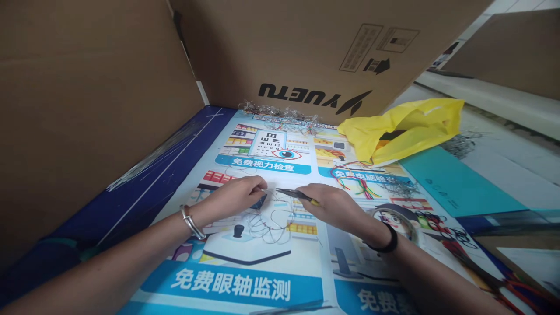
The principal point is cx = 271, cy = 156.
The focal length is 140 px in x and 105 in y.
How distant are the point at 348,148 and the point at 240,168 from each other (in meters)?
0.354

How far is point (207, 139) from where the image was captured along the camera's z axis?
42.0 centimetres

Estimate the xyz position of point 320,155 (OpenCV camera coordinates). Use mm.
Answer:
(147, -2, 411)

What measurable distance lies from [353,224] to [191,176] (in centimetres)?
32.8

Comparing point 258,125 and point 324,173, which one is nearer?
point 324,173

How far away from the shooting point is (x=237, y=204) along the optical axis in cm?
20.3

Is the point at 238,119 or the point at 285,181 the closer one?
the point at 285,181

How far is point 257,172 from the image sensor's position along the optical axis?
0.337m

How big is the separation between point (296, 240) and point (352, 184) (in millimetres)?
212

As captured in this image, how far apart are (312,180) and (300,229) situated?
0.454 feet

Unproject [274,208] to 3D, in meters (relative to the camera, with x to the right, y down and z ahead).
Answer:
(0.007, 0.140, 0.278)

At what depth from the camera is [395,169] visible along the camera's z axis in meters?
0.400

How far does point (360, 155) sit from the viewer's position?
0.401 meters

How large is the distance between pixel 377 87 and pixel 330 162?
325 mm

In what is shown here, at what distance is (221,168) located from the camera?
1.114 feet

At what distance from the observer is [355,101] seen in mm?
456

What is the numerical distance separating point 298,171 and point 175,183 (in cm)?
28.6

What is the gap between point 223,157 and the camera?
0.366 m

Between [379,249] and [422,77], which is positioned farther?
[422,77]

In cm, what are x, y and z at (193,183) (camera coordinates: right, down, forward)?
(-17.1, 7.9, 30.3)

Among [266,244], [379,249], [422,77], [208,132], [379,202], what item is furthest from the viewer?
[422,77]

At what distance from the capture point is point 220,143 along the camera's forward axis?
1.342 feet

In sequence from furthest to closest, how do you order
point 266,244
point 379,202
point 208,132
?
point 208,132
point 379,202
point 266,244
